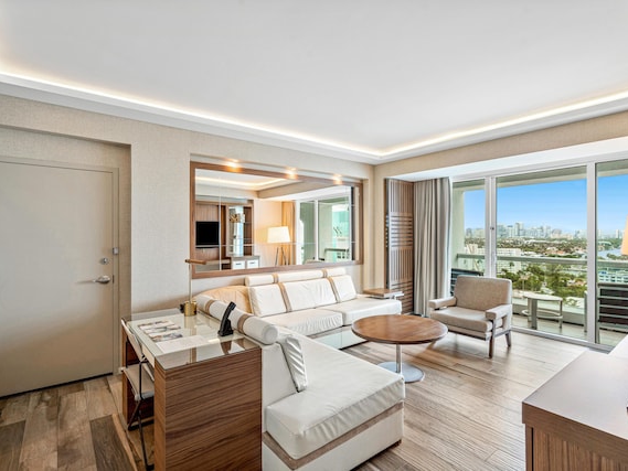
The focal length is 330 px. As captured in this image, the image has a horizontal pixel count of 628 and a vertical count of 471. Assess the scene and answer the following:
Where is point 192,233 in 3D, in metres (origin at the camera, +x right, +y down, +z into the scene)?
(-1.34, -0.02, 3.53)

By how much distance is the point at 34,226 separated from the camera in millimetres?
2718

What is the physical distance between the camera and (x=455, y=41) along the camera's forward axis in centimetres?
214

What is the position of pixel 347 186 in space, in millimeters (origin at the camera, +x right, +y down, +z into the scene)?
(513, -772, 5240)

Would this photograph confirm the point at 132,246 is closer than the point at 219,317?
No

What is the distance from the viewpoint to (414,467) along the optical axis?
6.44ft

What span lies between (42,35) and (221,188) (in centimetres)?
208

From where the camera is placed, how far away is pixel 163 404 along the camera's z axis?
1435 millimetres

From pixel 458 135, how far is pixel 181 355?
3996 millimetres

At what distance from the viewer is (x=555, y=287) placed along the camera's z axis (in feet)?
14.6

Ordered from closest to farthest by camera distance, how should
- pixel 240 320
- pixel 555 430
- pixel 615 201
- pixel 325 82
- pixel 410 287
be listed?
pixel 555 430, pixel 240 320, pixel 325 82, pixel 615 201, pixel 410 287

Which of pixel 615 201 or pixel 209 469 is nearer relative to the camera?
pixel 209 469

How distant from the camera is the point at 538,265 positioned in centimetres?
459

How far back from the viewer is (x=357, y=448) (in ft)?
6.18

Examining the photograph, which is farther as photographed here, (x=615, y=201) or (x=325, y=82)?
(x=615, y=201)

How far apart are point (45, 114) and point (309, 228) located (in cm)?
326

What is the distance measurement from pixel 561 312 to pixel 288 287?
355 cm

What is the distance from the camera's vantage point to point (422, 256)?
5.54 metres

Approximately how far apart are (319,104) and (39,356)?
11.1 ft

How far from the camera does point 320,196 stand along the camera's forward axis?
5015mm

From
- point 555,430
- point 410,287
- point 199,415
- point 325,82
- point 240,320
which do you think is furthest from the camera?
point 410,287

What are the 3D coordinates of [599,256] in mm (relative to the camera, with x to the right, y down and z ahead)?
(3420, 252, 4117)

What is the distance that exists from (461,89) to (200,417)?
3.08 m
